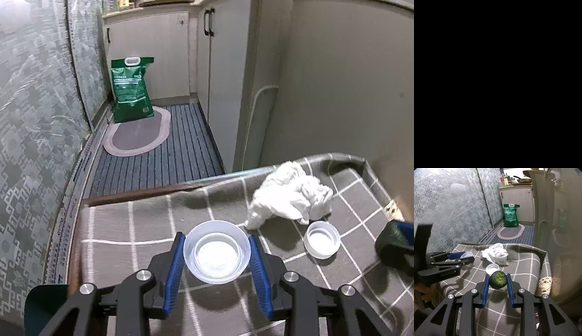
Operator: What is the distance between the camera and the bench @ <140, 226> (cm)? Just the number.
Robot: 14.3
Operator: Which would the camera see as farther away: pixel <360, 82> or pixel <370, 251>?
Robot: pixel <360, 82>
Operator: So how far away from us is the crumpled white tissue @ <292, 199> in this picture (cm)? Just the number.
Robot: 13.7
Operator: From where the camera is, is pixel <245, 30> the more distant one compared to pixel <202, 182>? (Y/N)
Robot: Y
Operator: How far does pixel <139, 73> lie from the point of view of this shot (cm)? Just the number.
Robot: 109.2
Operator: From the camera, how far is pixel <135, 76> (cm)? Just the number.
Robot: 108.8
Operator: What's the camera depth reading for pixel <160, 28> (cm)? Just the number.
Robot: 97.2
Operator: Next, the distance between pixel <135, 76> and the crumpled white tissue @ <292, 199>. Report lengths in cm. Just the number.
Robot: 123.4
